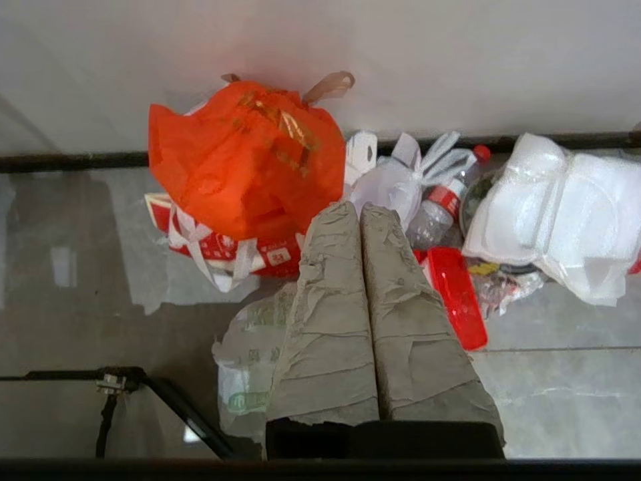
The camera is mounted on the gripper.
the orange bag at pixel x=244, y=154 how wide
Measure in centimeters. around 23.9 cm
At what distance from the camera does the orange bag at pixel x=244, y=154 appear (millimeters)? around 500 mm
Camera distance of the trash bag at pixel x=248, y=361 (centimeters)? around 56.5 cm
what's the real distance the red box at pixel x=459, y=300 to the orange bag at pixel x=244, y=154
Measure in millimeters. around 401 mm
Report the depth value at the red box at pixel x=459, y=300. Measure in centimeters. around 67.6 cm
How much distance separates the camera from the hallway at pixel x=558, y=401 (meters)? around 0.685 m
